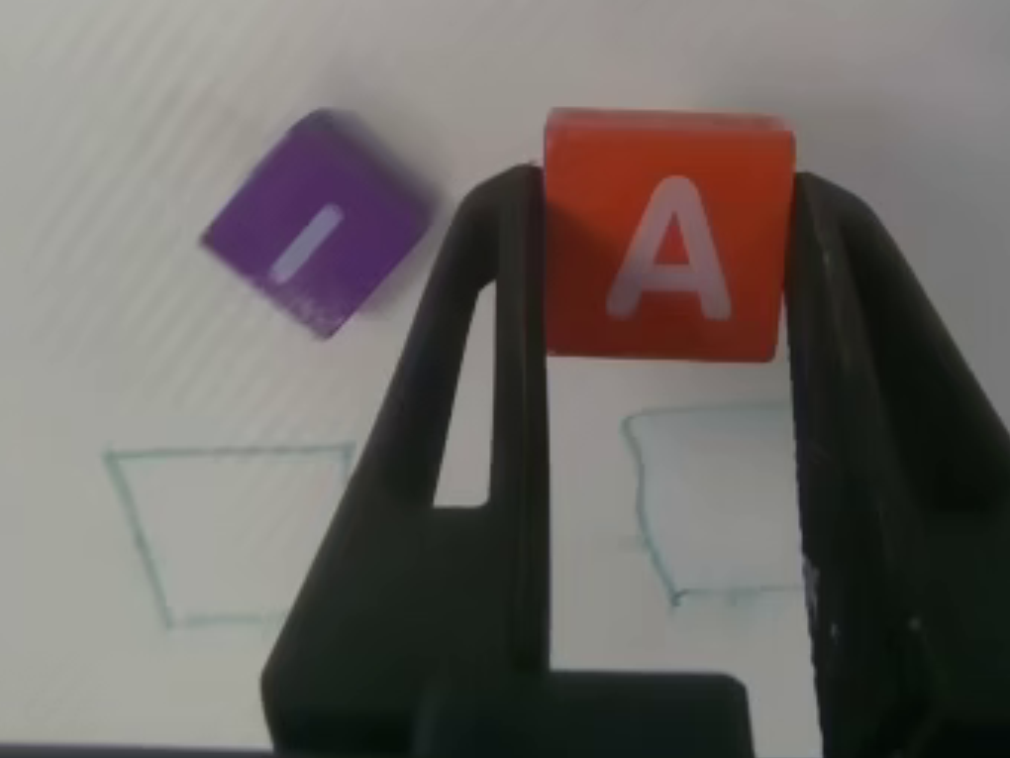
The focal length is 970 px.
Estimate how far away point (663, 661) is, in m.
0.22
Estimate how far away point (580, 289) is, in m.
0.12
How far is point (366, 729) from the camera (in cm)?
6.5
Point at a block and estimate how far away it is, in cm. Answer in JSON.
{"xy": [666, 239], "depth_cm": 11.7}
